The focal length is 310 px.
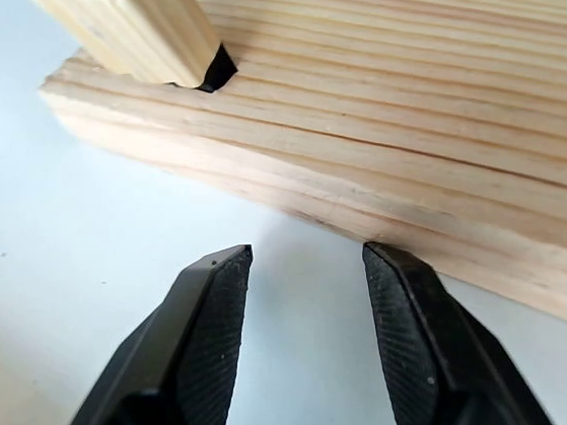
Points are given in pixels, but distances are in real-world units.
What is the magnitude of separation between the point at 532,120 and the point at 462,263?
0.046 meters

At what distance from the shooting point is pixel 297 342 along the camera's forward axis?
9.1 cm

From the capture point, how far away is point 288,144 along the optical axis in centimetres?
9.7

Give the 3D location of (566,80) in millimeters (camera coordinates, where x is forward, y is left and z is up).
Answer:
(94, -88, 41)

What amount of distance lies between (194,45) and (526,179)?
10.5cm

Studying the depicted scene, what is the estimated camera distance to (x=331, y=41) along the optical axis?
11.9cm

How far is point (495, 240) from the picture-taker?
7.6 cm

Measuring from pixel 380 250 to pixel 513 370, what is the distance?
3.5cm

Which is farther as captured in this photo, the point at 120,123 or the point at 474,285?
the point at 120,123

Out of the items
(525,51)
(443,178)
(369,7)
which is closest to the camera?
(443,178)

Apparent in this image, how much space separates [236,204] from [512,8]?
128mm

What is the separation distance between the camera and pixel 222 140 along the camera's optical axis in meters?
0.103

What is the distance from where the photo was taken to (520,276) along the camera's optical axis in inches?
3.20

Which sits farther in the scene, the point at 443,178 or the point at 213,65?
the point at 213,65

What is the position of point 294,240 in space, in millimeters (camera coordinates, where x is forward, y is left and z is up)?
(113, -4, -11)

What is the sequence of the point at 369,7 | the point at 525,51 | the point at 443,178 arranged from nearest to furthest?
the point at 443,178 → the point at 525,51 → the point at 369,7

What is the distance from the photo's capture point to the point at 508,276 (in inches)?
3.29

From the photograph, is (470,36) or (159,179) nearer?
(470,36)

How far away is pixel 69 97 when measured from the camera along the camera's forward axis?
131mm

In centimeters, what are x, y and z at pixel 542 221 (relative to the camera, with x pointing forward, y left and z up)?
(7.2, -6.3, -0.2)

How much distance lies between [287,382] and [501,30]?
138 millimetres

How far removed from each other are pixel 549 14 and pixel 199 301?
6.07 inches

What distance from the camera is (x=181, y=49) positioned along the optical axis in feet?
0.334
